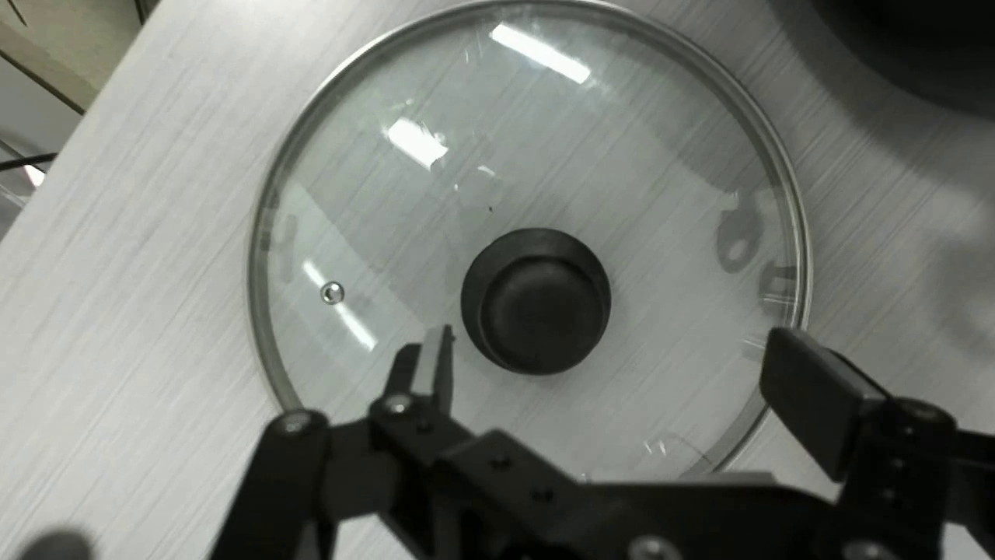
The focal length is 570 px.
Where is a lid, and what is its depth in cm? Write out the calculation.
Pixel: (530, 193)
Edge pixels: (271, 169), (808, 287)
Size in pixels = √((808 - 271)² + (287 - 169)²) = 550 px
Physical size ≈ 24.7 cm
Distance = focal length × physical size / size in pixels = 570 × 24.7 / 550 = 25.6 cm
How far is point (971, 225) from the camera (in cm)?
26.2
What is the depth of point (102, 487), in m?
0.274
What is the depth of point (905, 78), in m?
0.233
